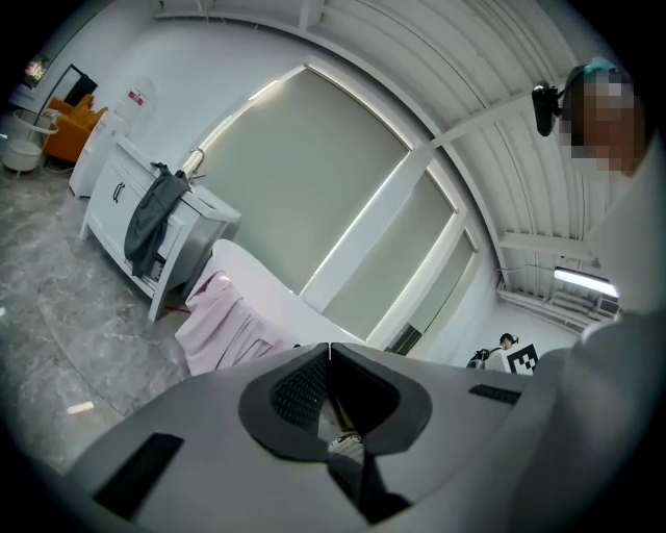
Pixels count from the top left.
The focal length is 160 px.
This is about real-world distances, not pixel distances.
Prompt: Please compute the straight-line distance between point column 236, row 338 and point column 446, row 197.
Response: 236 centimetres.

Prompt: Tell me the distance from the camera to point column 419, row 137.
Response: 121 centimetres.

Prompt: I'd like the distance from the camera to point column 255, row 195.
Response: 114 centimetres.

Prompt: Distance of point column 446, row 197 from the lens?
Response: 156 centimetres.

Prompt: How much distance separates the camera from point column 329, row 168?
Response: 125 centimetres.

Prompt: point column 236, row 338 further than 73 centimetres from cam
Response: No.

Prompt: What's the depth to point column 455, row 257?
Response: 180 centimetres.

